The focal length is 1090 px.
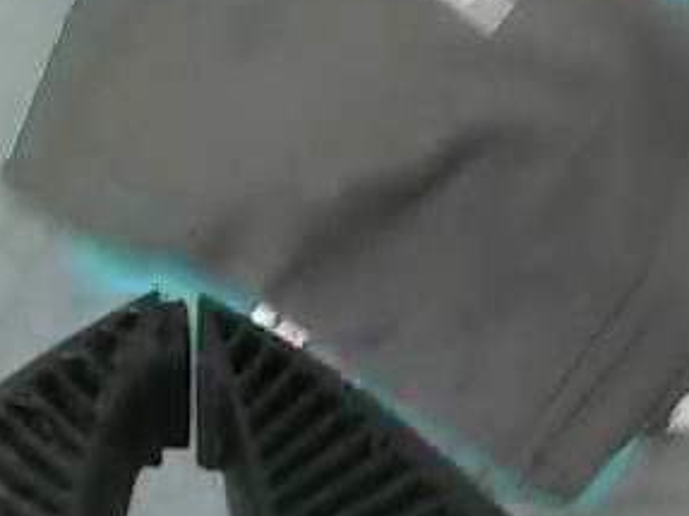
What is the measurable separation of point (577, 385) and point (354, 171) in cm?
7.2

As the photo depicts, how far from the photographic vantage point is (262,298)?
0.249 meters

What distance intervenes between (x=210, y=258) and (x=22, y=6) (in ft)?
0.349

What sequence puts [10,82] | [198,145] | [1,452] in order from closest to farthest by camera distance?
[1,452]
[198,145]
[10,82]

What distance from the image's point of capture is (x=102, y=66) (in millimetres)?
246

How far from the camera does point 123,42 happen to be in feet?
0.806

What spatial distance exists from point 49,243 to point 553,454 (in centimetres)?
14.5

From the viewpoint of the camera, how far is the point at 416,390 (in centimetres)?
25.6

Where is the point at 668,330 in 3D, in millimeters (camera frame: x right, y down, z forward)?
(75, 16, 262)

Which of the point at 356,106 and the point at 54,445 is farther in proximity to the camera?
the point at 356,106

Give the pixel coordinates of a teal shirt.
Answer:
(126,265)

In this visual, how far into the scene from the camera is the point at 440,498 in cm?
10.0

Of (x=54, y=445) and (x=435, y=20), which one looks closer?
(x=54, y=445)

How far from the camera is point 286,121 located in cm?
24.5

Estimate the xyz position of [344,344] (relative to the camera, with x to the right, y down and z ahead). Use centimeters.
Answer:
(0.0, 2.0, 25.3)

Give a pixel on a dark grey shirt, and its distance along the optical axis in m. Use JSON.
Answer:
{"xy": [406, 128], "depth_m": 0.248}

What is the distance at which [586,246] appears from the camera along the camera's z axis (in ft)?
0.848

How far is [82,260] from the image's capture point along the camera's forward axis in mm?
302
